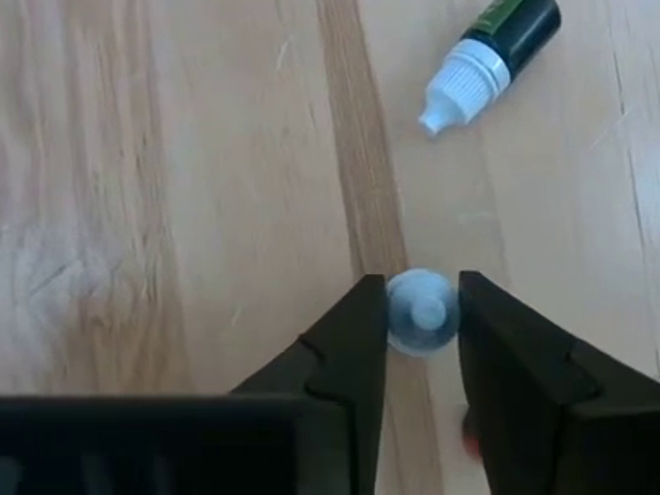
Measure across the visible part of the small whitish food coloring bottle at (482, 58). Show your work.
True span ≈ 1.7 cm
Opposite edges: (460, 39), (510, 83)
Span in the image = √((510 - 460)² + (83 - 39)²) = 67 px
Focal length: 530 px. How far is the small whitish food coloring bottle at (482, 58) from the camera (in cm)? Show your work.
Distance from the camera = focal length · true span / span in the image = 530 · 1.7 / 67 = 13.4 cm
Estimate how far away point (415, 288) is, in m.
0.106
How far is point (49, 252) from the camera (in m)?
0.123
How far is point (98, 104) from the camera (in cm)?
12.9
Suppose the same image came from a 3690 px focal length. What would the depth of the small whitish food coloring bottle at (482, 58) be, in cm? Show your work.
Distance from the camera = focal length · true span / span in the image = 3690 · 1.7 / 67 = 93.6 cm
